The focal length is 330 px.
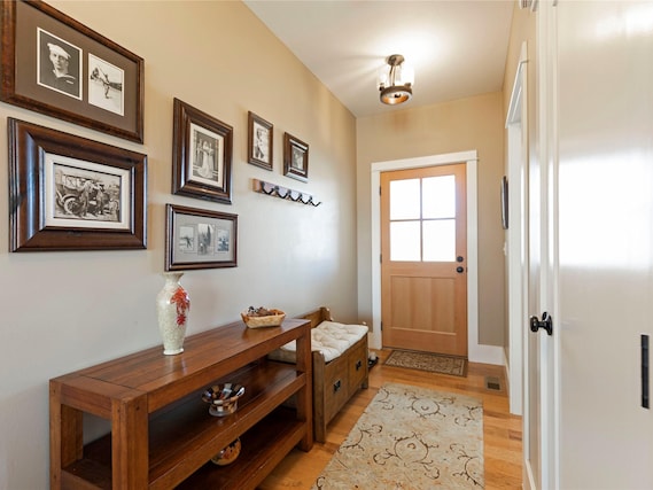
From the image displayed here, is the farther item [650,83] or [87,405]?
[87,405]

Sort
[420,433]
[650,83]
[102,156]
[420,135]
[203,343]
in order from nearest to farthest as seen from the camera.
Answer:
[650,83] < [102,156] < [203,343] < [420,433] < [420,135]

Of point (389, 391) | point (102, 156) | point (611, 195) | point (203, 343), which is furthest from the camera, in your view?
point (389, 391)

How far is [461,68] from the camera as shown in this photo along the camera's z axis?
2861 millimetres

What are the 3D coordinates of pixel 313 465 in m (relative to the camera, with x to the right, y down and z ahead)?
(-0.07, 1.19, 1.76)

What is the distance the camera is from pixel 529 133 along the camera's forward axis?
1535 millimetres

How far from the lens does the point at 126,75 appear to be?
1358mm

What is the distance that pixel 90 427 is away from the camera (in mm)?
1229

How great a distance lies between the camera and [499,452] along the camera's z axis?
74.0 inches

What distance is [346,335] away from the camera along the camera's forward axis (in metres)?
2.51

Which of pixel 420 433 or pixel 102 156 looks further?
pixel 420 433

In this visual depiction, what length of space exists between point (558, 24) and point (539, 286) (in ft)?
2.94

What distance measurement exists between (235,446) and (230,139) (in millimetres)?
1618

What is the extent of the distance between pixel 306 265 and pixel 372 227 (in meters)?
1.32

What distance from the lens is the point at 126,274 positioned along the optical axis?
1.36m

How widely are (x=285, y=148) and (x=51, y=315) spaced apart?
178cm

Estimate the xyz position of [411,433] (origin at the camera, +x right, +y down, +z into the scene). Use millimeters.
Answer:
(532, 1182, 2064)

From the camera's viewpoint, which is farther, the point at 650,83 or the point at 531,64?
the point at 531,64

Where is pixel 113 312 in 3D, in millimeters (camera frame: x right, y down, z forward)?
(-866, 274, 1311)

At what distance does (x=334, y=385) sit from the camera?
2.13 metres

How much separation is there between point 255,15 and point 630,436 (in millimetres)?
2665

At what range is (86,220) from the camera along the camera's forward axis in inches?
47.6

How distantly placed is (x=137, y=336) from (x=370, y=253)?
9.27 feet
